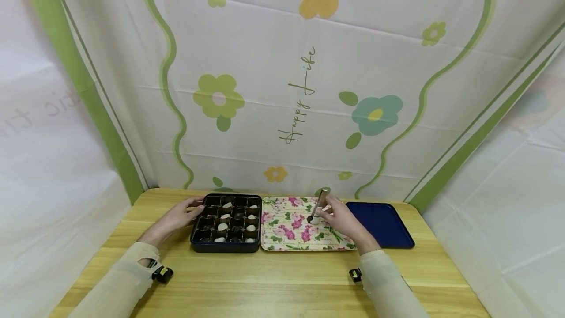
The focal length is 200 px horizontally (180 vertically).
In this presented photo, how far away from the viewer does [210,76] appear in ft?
1.58

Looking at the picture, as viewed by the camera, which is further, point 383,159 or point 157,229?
point 383,159

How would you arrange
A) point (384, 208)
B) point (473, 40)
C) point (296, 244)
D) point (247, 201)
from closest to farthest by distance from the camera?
point (473, 40) < point (296, 244) < point (247, 201) < point (384, 208)

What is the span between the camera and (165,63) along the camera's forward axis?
0.46 meters

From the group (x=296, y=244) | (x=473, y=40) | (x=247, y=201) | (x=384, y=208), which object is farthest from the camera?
(x=384, y=208)

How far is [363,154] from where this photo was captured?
0.64 m

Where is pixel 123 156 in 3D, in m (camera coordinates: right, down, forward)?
(-0.454, -0.009, 0.583)

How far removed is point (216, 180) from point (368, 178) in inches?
21.04

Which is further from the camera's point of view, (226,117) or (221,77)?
(226,117)

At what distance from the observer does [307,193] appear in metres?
0.76

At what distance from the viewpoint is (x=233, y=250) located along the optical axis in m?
0.56

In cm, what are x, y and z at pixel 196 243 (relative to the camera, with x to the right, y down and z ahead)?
(-22.8, 24.6, 54.2)

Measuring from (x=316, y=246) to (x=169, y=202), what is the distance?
1.637 feet

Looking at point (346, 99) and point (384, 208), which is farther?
point (384, 208)

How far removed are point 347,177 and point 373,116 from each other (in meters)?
0.26

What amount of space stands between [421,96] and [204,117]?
0.57 metres

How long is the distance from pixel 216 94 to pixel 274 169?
312mm

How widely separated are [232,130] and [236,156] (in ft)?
0.35

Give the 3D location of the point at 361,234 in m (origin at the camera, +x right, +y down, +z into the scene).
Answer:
(0.193, 0.204, 0.502)

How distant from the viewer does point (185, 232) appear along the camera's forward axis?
1.929ft

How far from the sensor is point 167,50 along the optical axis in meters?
0.45

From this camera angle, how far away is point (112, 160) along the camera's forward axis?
0.54 metres

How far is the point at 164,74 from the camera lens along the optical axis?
1.570 ft
